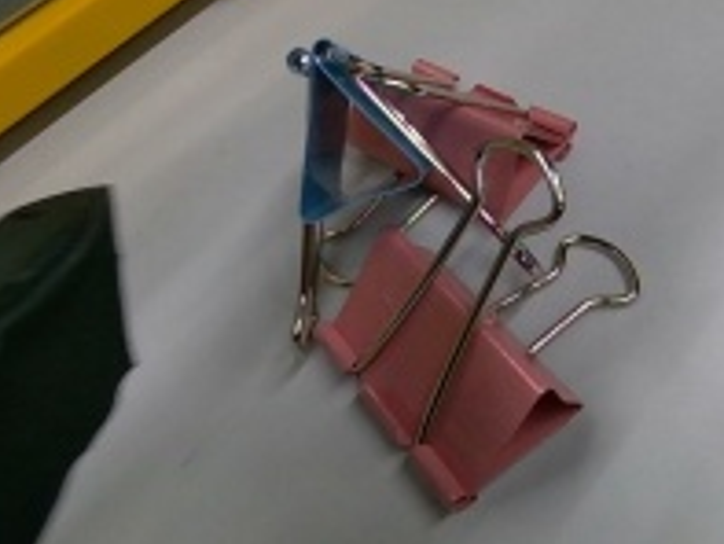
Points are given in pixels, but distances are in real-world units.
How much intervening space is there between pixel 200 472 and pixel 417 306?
4.9 cm

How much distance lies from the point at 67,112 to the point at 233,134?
49 millimetres

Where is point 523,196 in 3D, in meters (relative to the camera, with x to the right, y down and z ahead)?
(0.034, -0.016, 0.164)

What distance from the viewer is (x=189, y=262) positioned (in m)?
0.173

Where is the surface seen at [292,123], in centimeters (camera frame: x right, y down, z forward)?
(-1.7, -3.6, 19.0)

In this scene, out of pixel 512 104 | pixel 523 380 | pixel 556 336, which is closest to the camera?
pixel 523 380

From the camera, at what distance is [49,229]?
87mm

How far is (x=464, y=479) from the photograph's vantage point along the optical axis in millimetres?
130

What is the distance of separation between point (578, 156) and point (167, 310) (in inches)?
3.64

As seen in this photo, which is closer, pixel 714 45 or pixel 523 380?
pixel 523 380

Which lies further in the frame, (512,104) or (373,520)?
(512,104)

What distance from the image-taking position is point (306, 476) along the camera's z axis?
14.2 centimetres

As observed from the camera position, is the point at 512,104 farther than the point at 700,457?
Yes

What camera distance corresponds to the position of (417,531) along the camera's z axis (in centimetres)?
13.3

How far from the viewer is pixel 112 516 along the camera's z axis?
14.4 cm

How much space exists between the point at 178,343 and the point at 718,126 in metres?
0.121

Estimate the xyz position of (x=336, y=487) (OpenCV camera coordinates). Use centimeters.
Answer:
(-0.4, 3.7, 13.9)

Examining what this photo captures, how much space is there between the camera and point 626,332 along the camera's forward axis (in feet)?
0.473

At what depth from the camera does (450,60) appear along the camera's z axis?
192 millimetres

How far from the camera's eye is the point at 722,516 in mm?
124

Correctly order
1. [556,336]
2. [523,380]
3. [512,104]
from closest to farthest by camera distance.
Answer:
1. [523,380]
2. [556,336]
3. [512,104]

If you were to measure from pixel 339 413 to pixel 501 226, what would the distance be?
4.9 centimetres
